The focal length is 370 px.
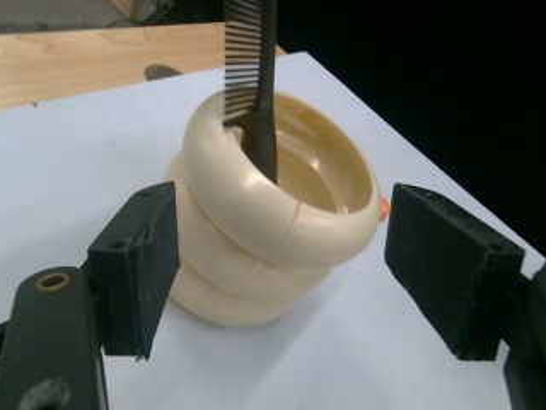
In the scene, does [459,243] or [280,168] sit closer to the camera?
[459,243]

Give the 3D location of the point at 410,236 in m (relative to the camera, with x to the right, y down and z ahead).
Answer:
(0.036, 0.008, 0.099)

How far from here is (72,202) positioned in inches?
8.15

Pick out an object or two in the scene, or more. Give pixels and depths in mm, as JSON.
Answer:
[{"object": "cup", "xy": [272, 231], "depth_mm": 143}]

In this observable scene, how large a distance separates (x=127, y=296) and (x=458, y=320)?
0.227 feet

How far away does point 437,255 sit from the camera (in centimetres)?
8.8

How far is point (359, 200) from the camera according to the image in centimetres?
19.1

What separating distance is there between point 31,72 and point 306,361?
0.971ft

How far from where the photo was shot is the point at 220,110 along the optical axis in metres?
0.161

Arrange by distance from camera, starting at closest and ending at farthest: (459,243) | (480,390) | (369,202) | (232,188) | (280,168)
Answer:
(459,243) → (232,188) → (369,202) → (280,168) → (480,390)

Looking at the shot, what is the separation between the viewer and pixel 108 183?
0.227 metres

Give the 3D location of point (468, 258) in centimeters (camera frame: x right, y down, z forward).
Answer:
(4.0, 1.1, 7.9)

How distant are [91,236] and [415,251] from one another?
0.172m

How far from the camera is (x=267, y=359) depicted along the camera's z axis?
0.689ft

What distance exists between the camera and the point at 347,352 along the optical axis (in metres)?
0.243

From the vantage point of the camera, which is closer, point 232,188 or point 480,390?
point 232,188

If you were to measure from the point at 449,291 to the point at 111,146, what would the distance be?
0.230m

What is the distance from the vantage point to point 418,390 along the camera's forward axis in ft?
0.836
